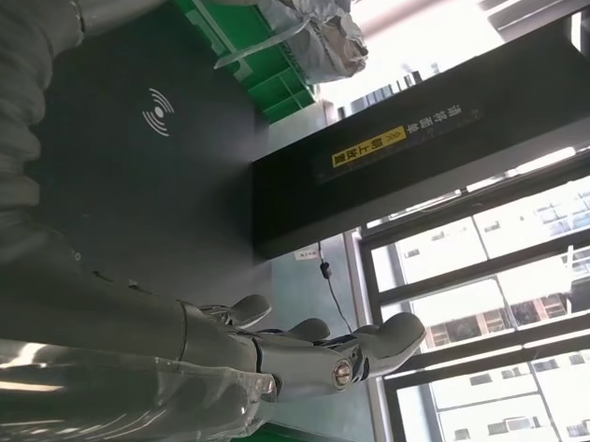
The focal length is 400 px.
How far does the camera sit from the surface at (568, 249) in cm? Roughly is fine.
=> 254 cm
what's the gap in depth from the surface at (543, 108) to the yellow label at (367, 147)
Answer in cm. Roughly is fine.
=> 9 cm
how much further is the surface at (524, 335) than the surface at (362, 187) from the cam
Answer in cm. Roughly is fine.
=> 206 cm
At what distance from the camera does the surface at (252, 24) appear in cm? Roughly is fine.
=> 59 cm
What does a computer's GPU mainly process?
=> Graphics and other parallel calculations
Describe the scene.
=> A grey robotic hand reaches in from the left, over a dark surface marked with a white wireless-style symbol. A black post with printed text stands nearby, and a green crate holding a plastic-wrapped item is at the top. Bright windows on the right look out on buildings.
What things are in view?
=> Robot hand, black surface, black post, green crate, plastic bag, cable, windows
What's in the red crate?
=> The crate is green; it holds something in clear plastic.
